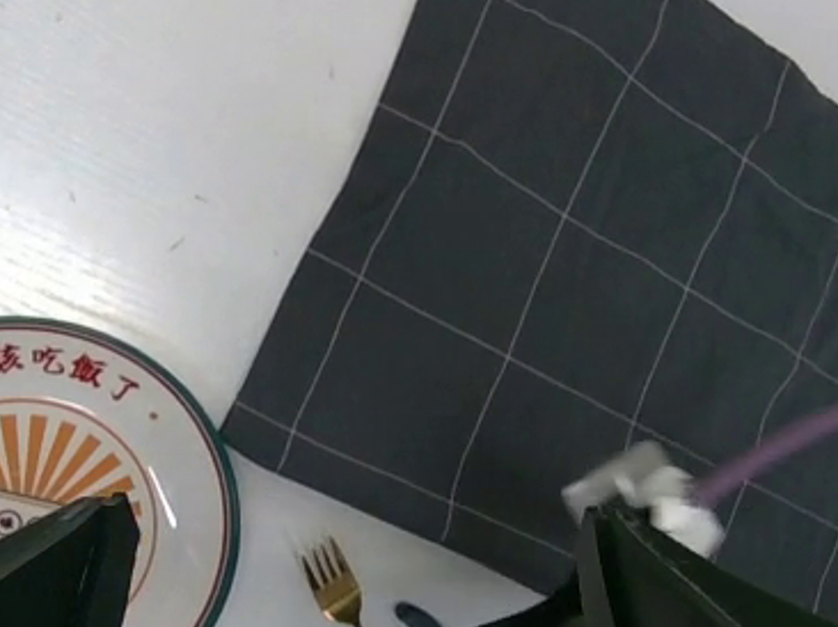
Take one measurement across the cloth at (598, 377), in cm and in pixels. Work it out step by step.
True size ~ 36.0 cm
Edge pixels: (509, 574), (753, 37)
Size in pixels = sqrt((753 - 509)**2 + (574 - 37)**2) = 590 px
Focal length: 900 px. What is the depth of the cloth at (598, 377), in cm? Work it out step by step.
Depth = focal length * true size / size in pixels = 900 * 36.0 / 590 = 54.9 cm
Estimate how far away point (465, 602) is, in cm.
51.5
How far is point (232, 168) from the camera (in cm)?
44.7
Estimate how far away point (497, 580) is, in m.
0.521
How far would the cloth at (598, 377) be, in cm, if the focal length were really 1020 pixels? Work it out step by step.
Depth = focal length * true size / size in pixels = 1020 * 36.0 / 590 = 62.2 cm
